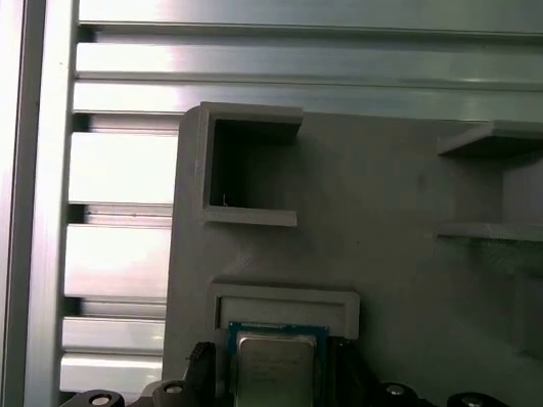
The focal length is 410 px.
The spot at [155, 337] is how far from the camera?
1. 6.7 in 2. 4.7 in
1.
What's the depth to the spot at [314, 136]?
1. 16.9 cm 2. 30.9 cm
1.
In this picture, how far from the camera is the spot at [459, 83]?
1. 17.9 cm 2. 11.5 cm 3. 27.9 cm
1.
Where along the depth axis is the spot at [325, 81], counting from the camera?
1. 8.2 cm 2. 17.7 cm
2.
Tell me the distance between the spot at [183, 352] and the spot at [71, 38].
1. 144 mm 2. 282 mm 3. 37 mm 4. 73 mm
1.
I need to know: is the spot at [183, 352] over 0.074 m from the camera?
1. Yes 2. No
1.
